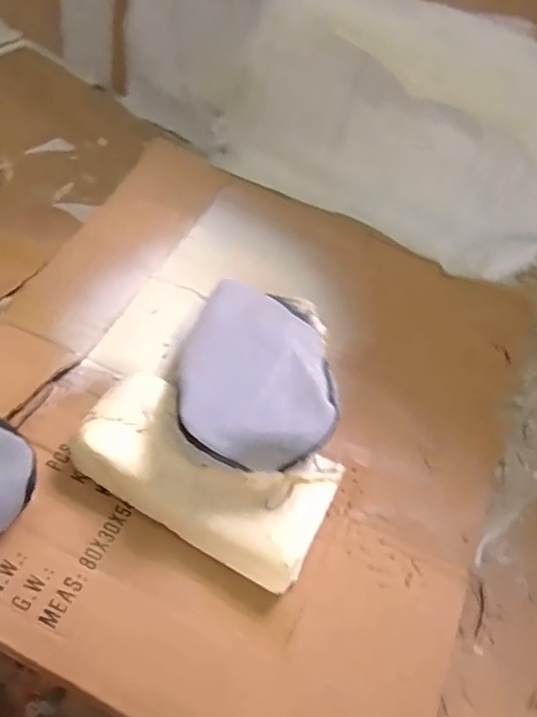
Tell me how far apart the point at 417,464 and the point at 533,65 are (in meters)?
0.556

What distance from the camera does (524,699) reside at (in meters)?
0.560

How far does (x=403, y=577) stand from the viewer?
600 millimetres

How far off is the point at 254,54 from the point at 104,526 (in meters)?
0.824

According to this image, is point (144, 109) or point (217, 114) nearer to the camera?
point (217, 114)

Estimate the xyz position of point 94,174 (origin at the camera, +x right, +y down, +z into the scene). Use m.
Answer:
(-0.356, -0.372, 1.173)

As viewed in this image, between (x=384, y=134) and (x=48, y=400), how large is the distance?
671mm

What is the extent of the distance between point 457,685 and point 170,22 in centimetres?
120.0

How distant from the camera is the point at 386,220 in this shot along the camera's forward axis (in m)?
1.009

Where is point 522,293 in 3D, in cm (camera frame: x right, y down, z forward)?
(39.6, -9.9, 91.5)

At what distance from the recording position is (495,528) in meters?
0.675

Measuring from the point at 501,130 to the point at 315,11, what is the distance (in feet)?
1.121

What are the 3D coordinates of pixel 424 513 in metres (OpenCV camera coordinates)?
(0.177, 0.177, 0.642)

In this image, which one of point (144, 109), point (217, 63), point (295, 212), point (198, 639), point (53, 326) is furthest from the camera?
point (144, 109)

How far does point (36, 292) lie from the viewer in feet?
2.686

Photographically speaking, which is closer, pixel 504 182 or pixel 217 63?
pixel 504 182

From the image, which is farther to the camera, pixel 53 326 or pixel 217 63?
pixel 217 63

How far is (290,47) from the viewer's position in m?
0.966

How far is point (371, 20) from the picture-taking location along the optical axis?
896mm

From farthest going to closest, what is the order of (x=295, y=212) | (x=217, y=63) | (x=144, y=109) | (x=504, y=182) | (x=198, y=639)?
(x=144, y=109) → (x=217, y=63) → (x=295, y=212) → (x=504, y=182) → (x=198, y=639)

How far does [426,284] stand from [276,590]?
0.558 metres

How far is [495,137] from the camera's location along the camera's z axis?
0.870 meters

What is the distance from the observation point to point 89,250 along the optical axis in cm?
87.4
